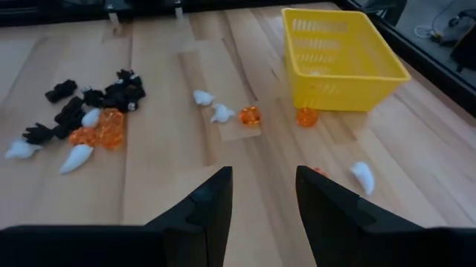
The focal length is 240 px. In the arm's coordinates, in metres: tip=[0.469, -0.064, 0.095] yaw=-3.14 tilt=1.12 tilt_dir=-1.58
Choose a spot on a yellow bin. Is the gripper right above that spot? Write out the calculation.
Yellow bin: pixel (346, 69)
Where the gripper would land: (250, 249)
Error right in the image ≈ 0.135 m
Error up in the image ≈ 0.231 m
Image right, in the arm's axes = (cos(yaw), sin(yaw)) = (cos(-3.14), sin(-3.14)) = (-1.000, -0.002)
Image up, in the arm's axes = (-sin(yaw), cos(yaw)) = (0.002, -1.000)
Move = error right · image right + error up · image up = 0.135 · (-1.000, -0.002) + 0.231 · (0.002, -1.000) = (-0.135, -0.231) m
Goal = tip + move = (0.469, -0.064) + (-0.135, -0.231) = (0.334, -0.295) m
Length of the move = √((-0.135)² + (-0.231)²) = 0.268 m
Lined up (within 0.02 m)? 0.268 ≥ 0.02, so no
